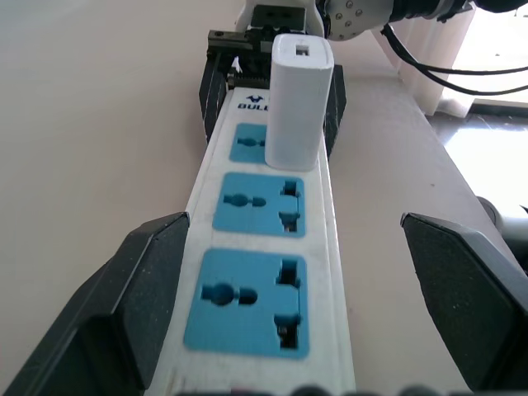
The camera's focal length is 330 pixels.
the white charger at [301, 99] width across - 1in
